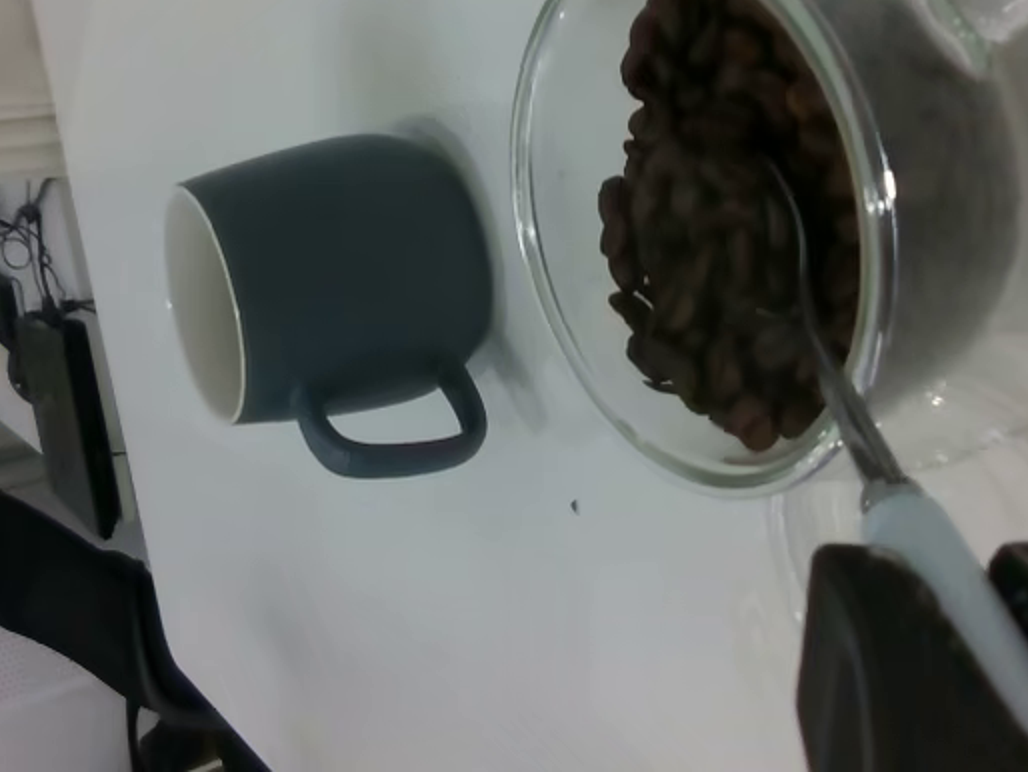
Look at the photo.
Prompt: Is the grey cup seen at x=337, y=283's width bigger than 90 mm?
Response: yep

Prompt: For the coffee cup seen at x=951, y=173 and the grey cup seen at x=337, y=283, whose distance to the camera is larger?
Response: the grey cup

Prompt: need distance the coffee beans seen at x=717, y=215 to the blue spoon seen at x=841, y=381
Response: 32 mm

